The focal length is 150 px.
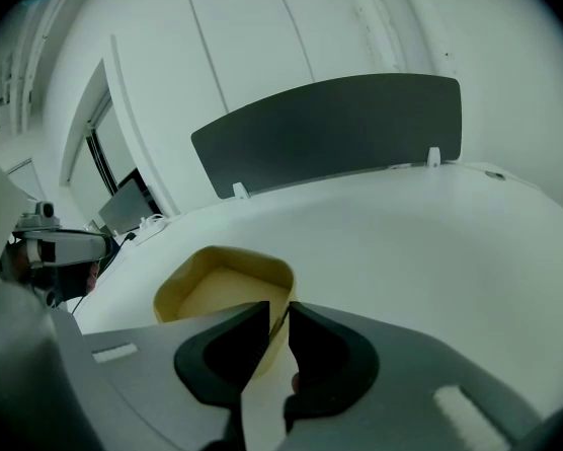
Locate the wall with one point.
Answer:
[280,320]

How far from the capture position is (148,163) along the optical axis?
0.56 m

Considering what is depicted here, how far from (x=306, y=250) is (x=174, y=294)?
0.19m

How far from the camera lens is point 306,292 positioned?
0.17 metres

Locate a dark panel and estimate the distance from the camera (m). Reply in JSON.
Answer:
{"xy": [328, 135], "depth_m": 0.350}

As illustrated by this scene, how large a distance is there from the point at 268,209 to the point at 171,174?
1.850 ft

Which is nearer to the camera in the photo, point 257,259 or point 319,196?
point 257,259

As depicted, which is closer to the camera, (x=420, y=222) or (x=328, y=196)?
(x=420, y=222)

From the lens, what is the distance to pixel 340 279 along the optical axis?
16.7 cm

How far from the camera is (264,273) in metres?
0.16

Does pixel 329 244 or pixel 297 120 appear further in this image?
pixel 297 120

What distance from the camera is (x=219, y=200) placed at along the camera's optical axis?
2.072ft

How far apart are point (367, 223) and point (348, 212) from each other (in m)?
0.05

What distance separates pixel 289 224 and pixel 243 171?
257 mm

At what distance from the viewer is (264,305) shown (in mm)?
100

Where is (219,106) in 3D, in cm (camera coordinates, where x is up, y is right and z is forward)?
(41.7, -21.6, 43.6)

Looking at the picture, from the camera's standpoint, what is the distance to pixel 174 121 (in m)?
0.47

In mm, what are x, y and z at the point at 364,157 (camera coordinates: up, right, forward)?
(183, 223, 366)

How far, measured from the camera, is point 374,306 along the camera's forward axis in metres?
0.13
